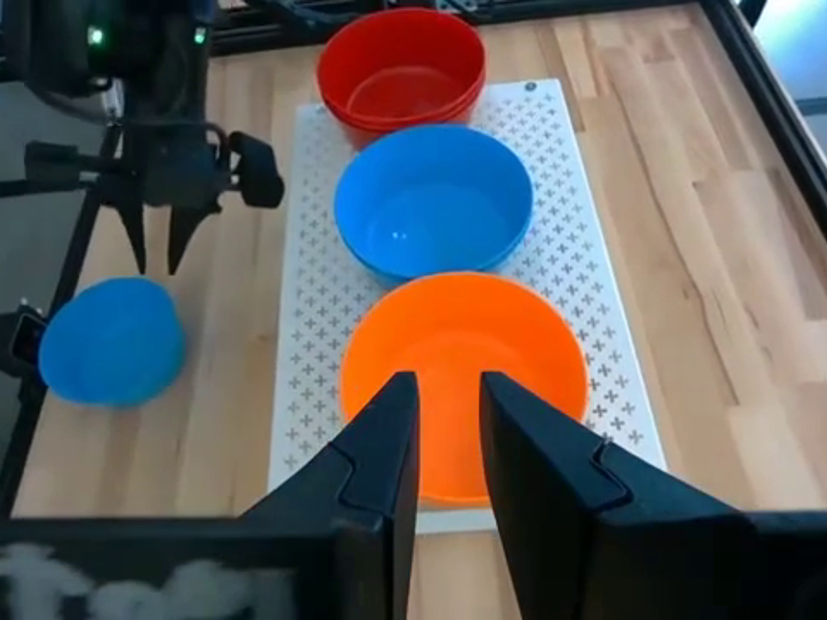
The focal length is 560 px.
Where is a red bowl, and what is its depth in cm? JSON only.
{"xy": [404, 59], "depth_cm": 44.3}
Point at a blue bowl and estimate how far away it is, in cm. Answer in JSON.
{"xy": [112, 336], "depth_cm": 51.8}
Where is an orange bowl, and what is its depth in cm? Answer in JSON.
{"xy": [457, 326], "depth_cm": 31.0}
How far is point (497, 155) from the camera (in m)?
0.357
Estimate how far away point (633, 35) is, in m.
0.676
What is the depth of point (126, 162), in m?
0.411
